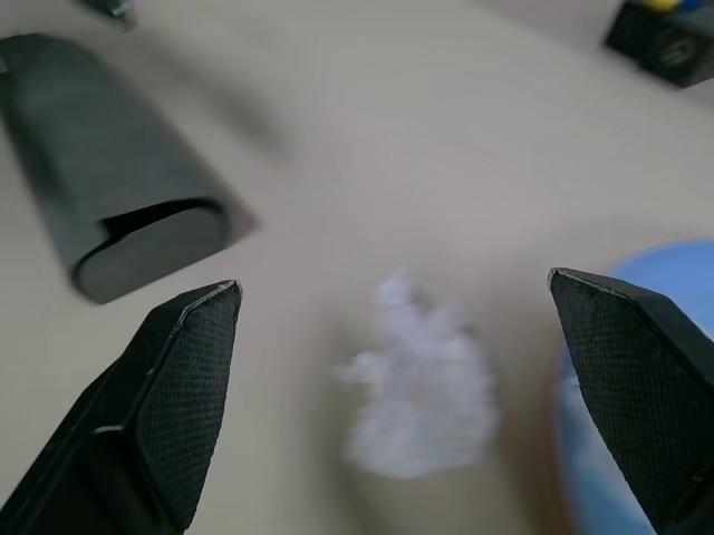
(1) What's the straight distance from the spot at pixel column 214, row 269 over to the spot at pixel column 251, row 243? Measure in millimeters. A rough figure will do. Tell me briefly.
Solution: I get 20 mm.
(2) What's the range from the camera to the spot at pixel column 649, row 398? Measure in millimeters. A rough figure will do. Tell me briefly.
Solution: 67 mm, roughly.
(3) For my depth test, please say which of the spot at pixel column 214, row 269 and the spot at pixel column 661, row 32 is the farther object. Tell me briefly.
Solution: The spot at pixel column 661, row 32 sits farther back.
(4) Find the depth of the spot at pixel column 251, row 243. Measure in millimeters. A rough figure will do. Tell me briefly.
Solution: Its depth is about 197 mm.
